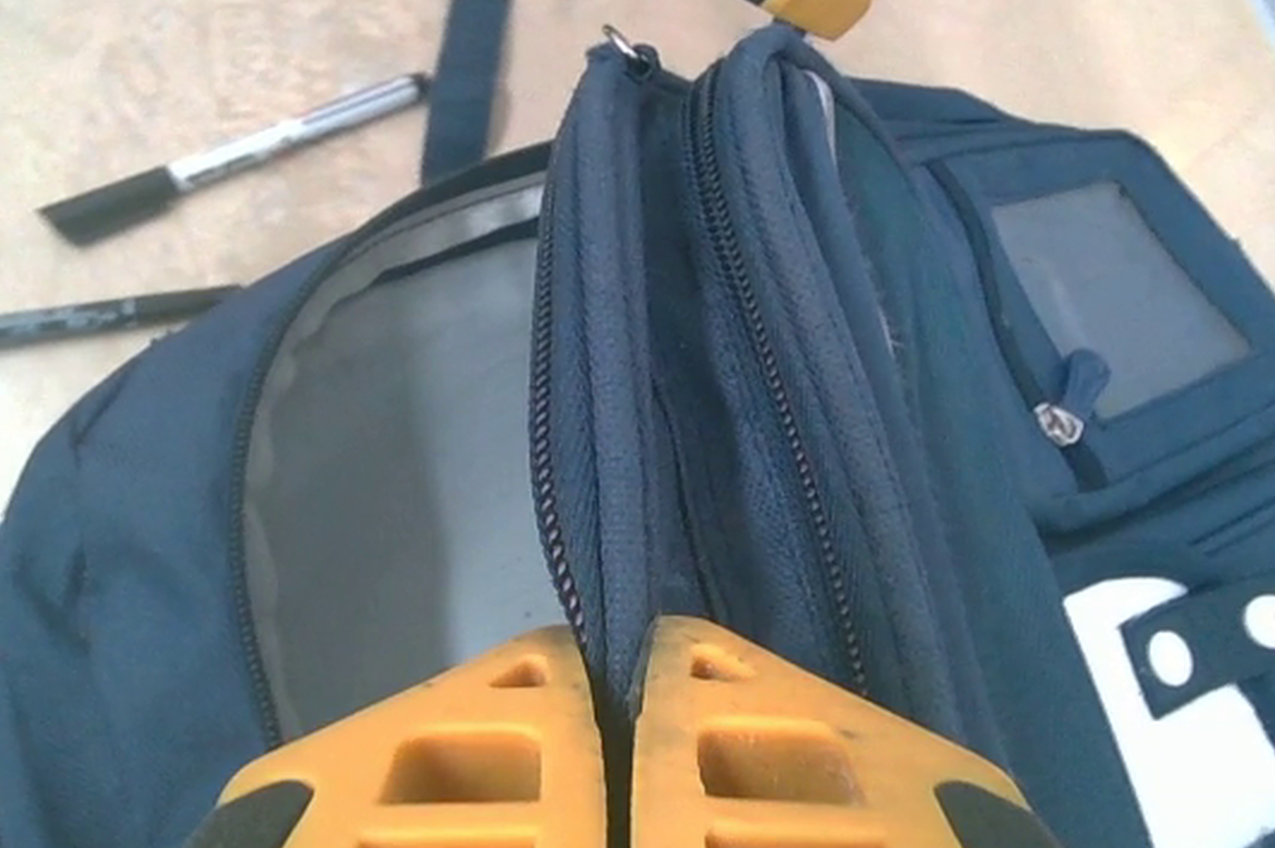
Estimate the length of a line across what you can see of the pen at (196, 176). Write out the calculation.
Physical size: about 13.7 cm
Edge pixels: (56, 229), (424, 92)
Size in pixels = sqrt((424 - 56)^2 + (229 - 92)^2) = 393 px
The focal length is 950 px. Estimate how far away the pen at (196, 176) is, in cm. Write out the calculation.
Distance from the camera = focal length * physical size / size in pixels = 950 * 13.7 / 393 = 33.1 cm
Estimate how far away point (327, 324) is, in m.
0.192
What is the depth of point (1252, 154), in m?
0.477
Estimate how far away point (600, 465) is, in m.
0.088
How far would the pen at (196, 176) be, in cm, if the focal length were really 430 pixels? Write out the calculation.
Distance from the camera = focal length * physical size / size in pixels = 430 * 13.7 / 393 = 15.0 cm
